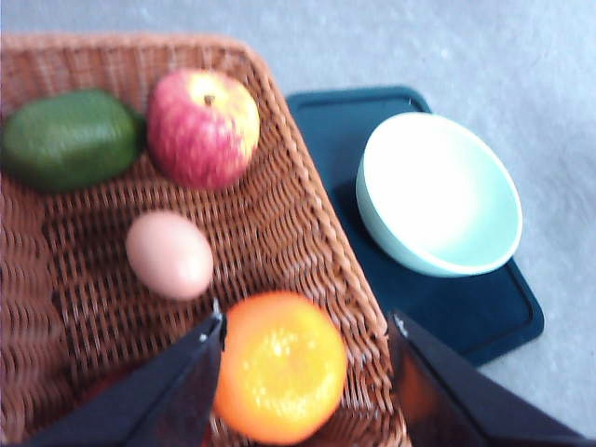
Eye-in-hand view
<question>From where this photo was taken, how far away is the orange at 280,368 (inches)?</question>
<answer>8.4in</answer>
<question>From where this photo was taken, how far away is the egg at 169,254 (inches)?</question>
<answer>9.4in</answer>
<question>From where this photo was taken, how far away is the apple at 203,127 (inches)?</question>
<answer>9.8in</answer>
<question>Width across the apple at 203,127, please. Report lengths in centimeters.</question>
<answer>6.9cm</answer>
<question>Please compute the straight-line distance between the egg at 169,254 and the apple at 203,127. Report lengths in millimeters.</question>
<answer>77mm</answer>
